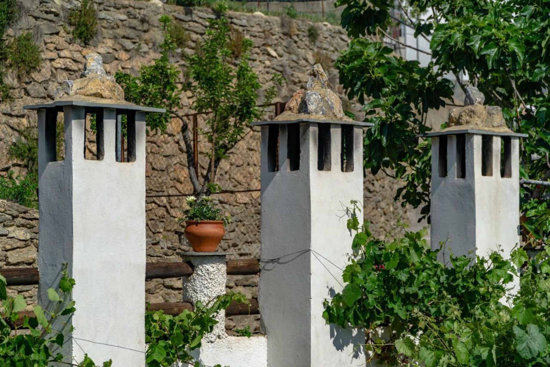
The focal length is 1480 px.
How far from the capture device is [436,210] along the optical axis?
1124 cm

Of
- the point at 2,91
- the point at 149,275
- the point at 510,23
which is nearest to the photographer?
the point at 149,275

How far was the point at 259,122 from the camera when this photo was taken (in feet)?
31.2

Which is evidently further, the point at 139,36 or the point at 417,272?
the point at 139,36

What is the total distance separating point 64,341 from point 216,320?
5.93ft

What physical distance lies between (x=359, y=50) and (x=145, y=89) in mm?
5301

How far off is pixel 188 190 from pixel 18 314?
50.7ft

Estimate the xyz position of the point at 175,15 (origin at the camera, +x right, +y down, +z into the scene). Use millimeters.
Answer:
(-1677, -2833, 25016)

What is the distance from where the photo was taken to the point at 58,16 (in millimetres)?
22359

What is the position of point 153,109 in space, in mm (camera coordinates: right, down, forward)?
(-692, -422, 8430)

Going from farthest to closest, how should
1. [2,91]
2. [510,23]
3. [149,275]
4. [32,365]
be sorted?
[2,91], [510,23], [149,275], [32,365]

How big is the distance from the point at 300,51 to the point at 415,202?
1252cm

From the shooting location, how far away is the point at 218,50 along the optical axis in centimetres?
2366

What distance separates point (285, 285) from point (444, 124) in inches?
161

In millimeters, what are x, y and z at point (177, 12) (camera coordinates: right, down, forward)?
(-1647, -2887, 25109)

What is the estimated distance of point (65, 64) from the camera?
73.0 ft

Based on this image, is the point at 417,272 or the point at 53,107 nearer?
the point at 53,107

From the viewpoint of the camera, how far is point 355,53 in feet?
49.1

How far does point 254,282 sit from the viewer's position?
19859 millimetres

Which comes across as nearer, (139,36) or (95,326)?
(95,326)

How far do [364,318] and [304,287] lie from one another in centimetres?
58

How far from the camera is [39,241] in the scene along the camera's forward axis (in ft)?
26.5

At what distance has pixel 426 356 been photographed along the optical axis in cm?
912
